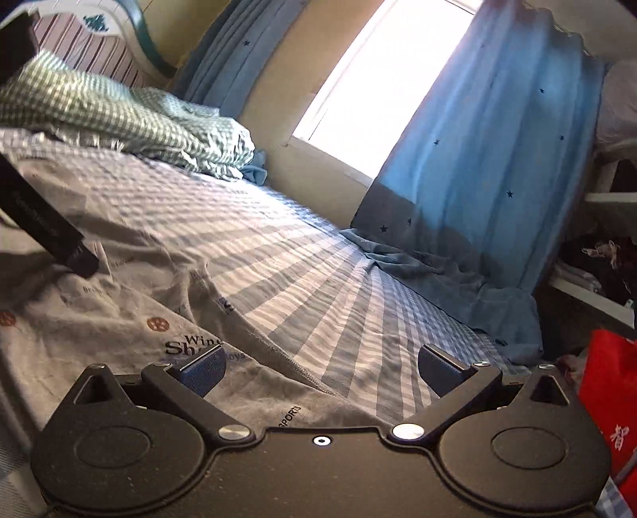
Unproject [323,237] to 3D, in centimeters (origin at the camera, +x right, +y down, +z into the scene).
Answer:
(0.2, -11.8, 94.7)

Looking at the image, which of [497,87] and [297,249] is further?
[497,87]

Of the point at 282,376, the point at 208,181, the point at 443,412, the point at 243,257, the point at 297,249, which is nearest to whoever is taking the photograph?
the point at 443,412

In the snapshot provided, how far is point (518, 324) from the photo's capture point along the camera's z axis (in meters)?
0.938

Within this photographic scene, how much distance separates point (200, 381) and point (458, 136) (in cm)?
147.1

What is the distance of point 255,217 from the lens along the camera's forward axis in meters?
0.691

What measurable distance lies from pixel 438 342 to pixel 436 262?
29.36 inches

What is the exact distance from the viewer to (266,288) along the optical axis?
1.224ft

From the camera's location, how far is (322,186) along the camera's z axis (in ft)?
4.575

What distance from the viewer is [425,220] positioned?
1.324 meters

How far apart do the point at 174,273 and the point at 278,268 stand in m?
0.227

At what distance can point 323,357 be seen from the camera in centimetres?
30.2

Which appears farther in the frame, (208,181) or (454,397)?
(208,181)

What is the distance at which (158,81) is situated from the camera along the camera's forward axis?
1241 mm

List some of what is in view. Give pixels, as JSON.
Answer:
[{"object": "red bag", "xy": [613, 391]}]

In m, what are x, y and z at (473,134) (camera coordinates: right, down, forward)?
(0.723, -0.673, 1.188)

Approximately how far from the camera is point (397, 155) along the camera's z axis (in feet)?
4.207

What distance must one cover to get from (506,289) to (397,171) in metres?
0.728
